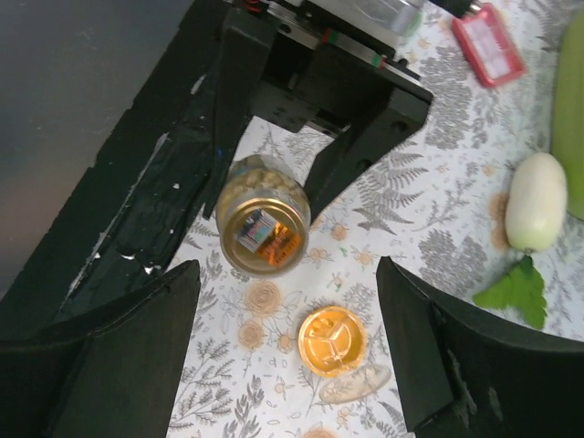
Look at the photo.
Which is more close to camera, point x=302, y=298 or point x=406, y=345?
Of point x=302, y=298 and point x=406, y=345, the shallower in depth is point x=406, y=345.
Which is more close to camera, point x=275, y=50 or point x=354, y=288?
Of point x=275, y=50 and point x=354, y=288, the shallower in depth is point x=275, y=50.
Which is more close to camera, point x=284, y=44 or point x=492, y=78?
Of point x=284, y=44 and point x=492, y=78, the shallower in depth is point x=284, y=44.
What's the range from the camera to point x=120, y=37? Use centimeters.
The distance between the lens and point x=120, y=37 is 43.0 centimetres.
